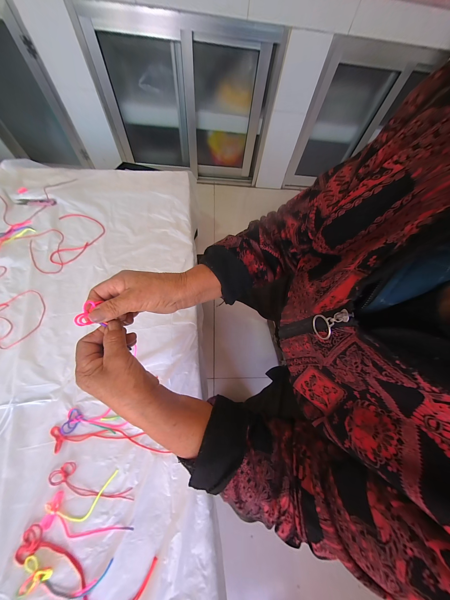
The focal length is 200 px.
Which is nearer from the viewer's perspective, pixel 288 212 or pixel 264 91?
pixel 288 212

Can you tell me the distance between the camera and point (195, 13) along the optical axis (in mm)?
770

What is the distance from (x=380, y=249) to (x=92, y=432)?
47.3cm

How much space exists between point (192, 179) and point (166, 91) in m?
0.732

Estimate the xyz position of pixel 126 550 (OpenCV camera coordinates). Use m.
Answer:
(-0.140, 0.355, 0.277)

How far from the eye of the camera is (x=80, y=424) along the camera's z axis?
1.101 feet

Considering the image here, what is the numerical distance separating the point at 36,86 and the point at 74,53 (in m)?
0.345

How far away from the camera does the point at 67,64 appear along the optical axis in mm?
868

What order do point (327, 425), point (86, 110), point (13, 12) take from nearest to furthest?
point (327, 425) → point (13, 12) → point (86, 110)

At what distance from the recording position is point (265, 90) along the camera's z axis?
1065mm

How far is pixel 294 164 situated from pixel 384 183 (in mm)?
1363

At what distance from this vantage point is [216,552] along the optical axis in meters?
0.291

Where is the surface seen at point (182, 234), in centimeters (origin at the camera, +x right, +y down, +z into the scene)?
(-11.8, -18.1, 54.0)

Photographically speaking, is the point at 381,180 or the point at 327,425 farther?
the point at 327,425

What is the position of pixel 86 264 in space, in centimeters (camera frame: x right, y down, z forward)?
(-33.8, -8.6, 47.8)

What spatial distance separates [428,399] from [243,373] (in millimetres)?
812

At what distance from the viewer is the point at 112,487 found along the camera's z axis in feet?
1.002

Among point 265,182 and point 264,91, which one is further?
point 265,182

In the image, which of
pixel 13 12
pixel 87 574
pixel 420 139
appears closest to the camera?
pixel 420 139

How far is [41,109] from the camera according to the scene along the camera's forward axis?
1.054 metres

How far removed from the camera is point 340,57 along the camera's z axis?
0.919 m

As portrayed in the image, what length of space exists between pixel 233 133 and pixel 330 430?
1479 mm

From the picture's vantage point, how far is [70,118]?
1.032m
